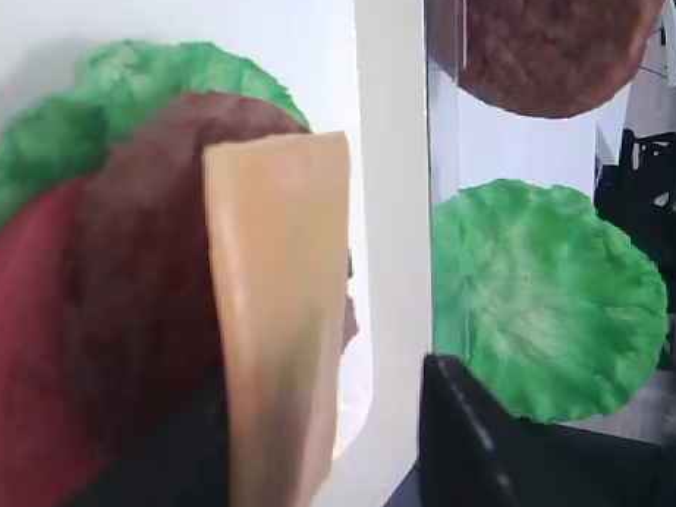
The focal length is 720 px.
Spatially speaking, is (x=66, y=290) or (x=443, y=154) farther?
(x=443, y=154)

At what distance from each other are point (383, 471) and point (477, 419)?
19.5 cm

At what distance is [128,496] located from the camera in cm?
7.7

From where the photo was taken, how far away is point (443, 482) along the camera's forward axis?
10.4cm

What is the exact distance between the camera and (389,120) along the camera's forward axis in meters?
0.264

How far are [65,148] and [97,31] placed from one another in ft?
0.159

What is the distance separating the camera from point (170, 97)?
0.145 metres

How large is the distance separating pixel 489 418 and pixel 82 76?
0.305 feet

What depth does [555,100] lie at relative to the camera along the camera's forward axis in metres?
0.281

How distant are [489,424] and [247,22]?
151 millimetres

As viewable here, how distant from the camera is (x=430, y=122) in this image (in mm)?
261

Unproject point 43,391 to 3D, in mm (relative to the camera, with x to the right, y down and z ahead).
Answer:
(-47, 22, 116)

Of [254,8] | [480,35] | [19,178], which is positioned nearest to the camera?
[19,178]

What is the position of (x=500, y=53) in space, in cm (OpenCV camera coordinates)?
(6.5, -8.0, 28.5)

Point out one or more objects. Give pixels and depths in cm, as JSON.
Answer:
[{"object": "cheese", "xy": [280, 323], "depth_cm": 11.8}]

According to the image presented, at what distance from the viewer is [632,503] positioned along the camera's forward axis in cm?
45.7

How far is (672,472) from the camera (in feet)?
1.544

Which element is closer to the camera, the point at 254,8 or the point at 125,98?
the point at 125,98
